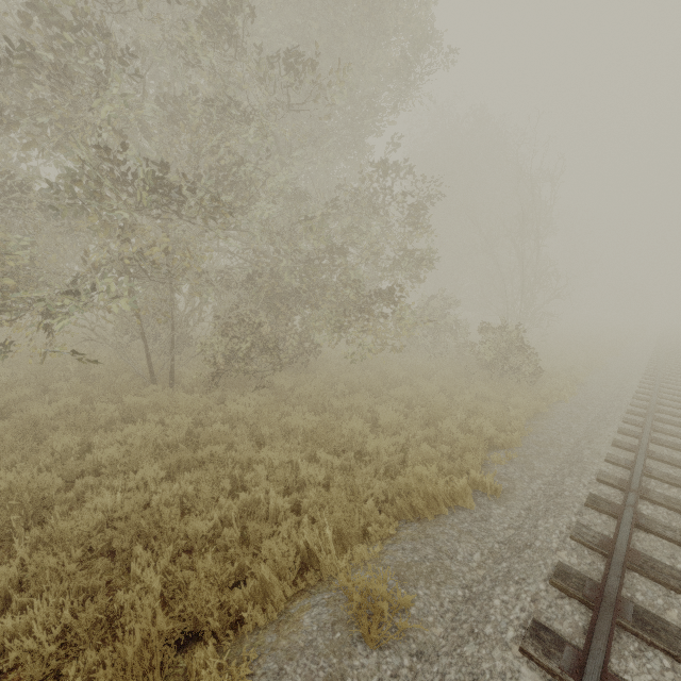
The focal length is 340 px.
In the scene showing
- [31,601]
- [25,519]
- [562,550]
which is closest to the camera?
[31,601]

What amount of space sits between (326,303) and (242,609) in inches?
319

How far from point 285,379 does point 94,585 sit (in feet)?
24.0

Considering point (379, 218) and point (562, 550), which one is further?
point (379, 218)

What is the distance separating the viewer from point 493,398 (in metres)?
10.5

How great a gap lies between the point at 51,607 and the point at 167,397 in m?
5.55

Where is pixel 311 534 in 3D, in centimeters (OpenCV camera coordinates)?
(-39, 258, 453)

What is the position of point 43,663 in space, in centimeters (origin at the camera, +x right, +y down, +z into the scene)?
(-269, 292, 308)

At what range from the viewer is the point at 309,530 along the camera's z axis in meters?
4.60

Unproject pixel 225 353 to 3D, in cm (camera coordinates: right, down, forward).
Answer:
(-324, 37, 955)

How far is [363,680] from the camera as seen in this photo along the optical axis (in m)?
2.77

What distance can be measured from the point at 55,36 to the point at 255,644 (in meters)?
9.53

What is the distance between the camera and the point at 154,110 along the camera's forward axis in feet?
24.5

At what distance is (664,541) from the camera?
446 cm

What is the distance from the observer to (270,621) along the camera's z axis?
11.5 ft

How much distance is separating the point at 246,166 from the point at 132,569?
305 inches

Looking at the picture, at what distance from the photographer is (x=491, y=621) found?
321 centimetres

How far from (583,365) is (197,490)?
57.9ft

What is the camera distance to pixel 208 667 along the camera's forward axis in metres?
2.99

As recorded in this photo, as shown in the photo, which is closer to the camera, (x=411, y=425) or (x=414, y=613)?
(x=414, y=613)

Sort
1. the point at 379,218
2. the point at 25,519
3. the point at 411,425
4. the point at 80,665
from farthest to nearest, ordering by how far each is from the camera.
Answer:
1. the point at 379,218
2. the point at 411,425
3. the point at 25,519
4. the point at 80,665

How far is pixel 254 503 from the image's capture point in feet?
17.5

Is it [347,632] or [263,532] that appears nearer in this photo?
[347,632]
